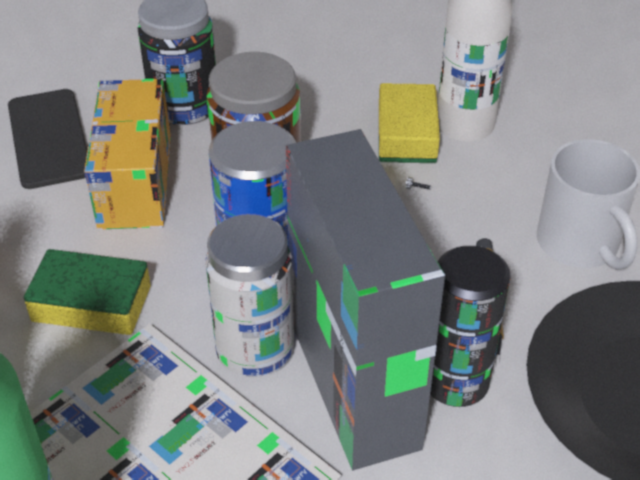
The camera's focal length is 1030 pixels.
What's the range from the camera to point <161, 412>? Roughly is fine. Use a full sentence.
=> The distance between the lens and point <161, 412> is 79 cm.
Which of the box @ <362, 296> and the sponge @ <408, 123> is at the greater distance from the camera? Use a full sentence.
=> Given the box @ <362, 296> and the sponge @ <408, 123>, the farther one from the lens is the sponge.
Compare the depth of the jar @ <251, 294> and point <232, 46>; which is closer to the camera? Use a full sentence.
=> Of the jar @ <251, 294> and point <232, 46>, the shallower in depth is the jar @ <251, 294>.
Give me the range from the camera to point <621, 117>. Roughly is fine. Use a full sentence.
=> From the lens, point <621, 117> is about 106 cm away.
How far back from the lens is point <307, 203>? Roughly is fine. Use a full sentence.
=> In camera coordinates, point <307, 203> has a depth of 70 cm.
